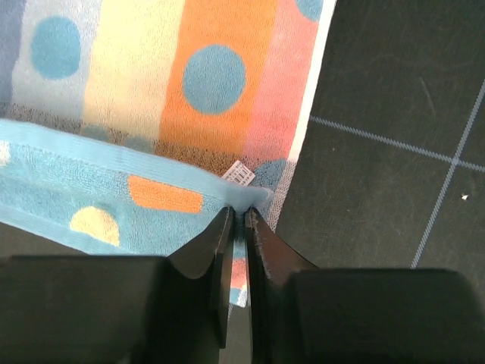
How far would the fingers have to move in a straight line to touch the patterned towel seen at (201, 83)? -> roughly 10.1 cm
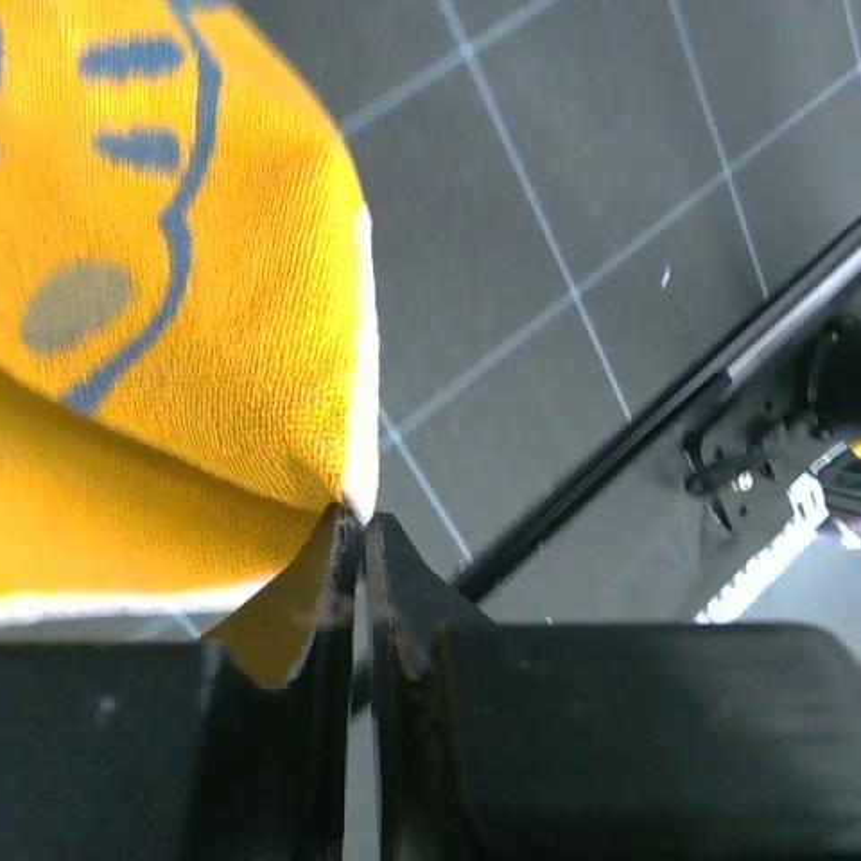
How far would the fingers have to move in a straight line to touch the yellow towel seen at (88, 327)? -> roughly 9.6 cm
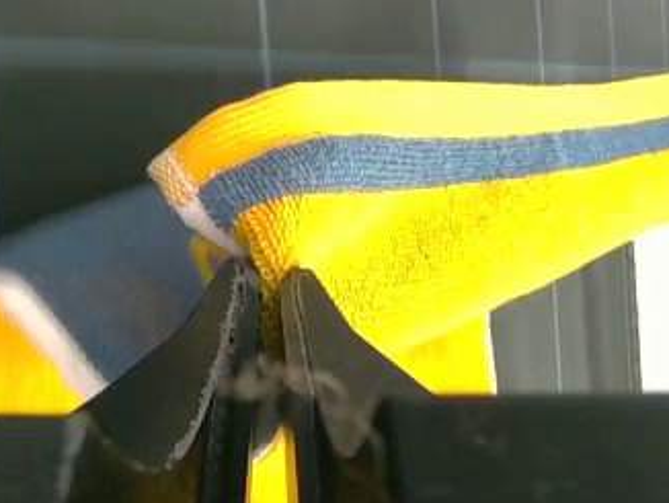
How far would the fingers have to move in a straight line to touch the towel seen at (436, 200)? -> roughly 5.2 cm
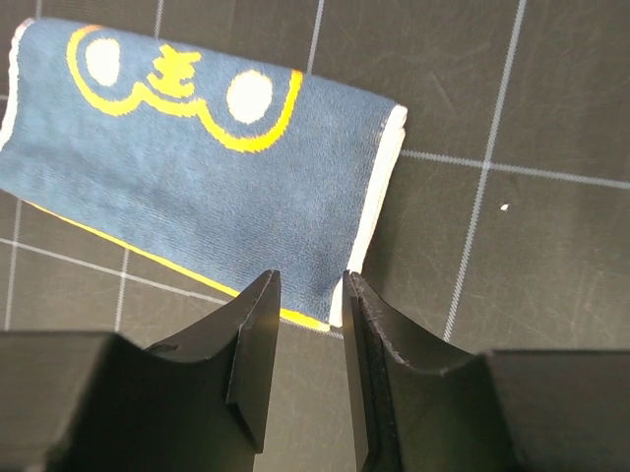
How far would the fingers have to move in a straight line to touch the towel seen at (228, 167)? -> roughly 9.9 cm
